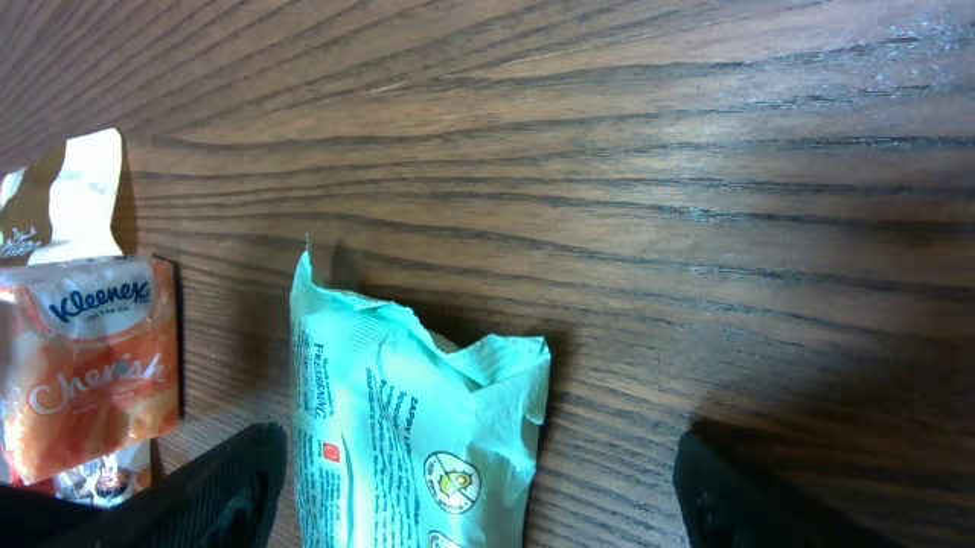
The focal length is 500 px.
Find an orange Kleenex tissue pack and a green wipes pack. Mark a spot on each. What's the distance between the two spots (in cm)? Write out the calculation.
Orange Kleenex tissue pack: pixel (89, 352), depth ≈ 17.7 cm
Green wipes pack: pixel (421, 410), depth ≈ 10.6 cm
Offset across the image ≈ 12.9 cm
Depth offset = 17.7 - 10.6 = 7.1 cm
Straight-line distance = √(offset across the image² + depth offset²) = √(12.9² + 7.1²) = 14.7 cm
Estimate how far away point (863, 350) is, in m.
0.080
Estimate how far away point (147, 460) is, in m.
0.228
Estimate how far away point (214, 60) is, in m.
0.167
